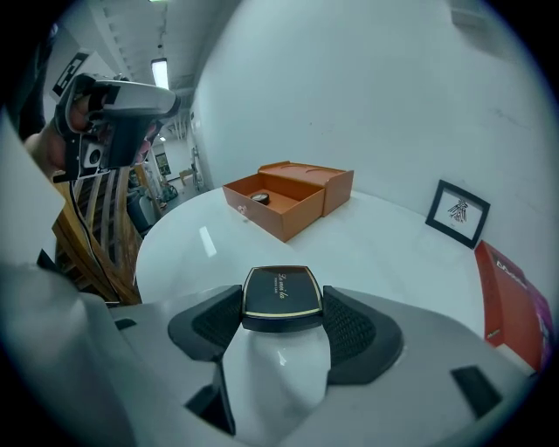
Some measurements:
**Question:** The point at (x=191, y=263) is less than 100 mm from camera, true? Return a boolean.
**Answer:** false

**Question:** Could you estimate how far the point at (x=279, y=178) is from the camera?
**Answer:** 341 mm

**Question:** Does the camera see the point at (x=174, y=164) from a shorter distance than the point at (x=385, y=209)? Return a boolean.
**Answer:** false

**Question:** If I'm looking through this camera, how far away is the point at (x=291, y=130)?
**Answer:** 520 mm

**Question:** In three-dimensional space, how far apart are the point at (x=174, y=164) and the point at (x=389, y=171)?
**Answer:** 5397 mm

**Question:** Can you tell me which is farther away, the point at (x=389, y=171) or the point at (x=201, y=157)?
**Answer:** the point at (x=201, y=157)

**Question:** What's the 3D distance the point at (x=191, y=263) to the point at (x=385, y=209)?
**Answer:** 448 mm

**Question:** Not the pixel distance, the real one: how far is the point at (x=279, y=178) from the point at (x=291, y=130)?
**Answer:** 350 mm

